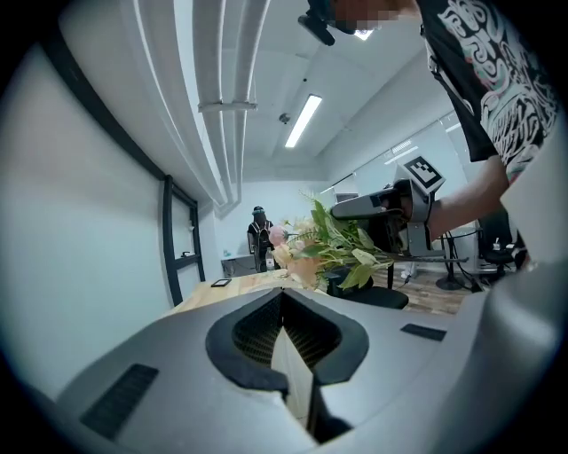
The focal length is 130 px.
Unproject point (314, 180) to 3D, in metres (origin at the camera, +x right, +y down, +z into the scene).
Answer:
(0.961, -1.334, 3.758)

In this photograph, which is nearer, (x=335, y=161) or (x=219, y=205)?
(x=219, y=205)

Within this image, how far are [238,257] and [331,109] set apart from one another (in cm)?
350.1

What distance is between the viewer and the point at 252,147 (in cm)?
296.9

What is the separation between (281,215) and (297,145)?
192.7cm

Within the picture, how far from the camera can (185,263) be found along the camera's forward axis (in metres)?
1.334

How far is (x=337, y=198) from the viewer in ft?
12.769

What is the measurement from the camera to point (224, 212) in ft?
9.670

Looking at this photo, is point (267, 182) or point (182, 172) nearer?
point (182, 172)

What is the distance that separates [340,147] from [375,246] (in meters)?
3.867

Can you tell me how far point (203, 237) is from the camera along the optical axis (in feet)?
6.210

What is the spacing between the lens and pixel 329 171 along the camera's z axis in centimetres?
374.0

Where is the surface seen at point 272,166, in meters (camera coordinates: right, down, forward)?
(-0.266, -1.604, 3.419)

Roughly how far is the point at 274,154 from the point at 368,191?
8.499ft

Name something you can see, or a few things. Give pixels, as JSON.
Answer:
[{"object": "flowers", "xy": [313, 246]}]

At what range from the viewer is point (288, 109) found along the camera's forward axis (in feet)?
6.646

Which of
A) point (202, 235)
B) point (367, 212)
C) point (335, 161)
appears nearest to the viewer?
point (367, 212)

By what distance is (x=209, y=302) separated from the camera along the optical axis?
23.83 inches
